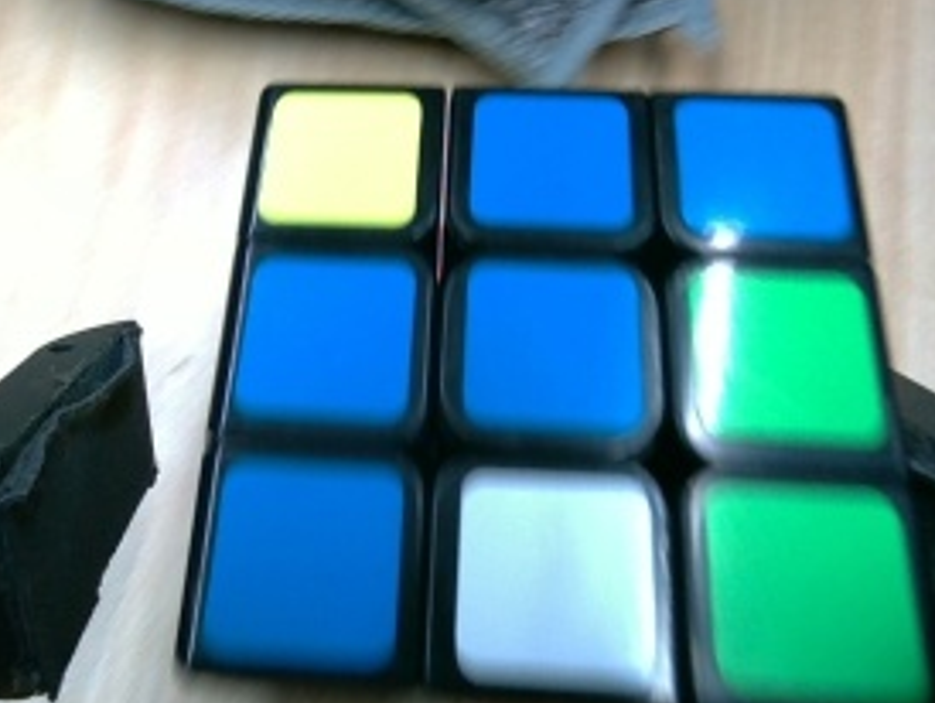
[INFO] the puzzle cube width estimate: 5.0 centimeters
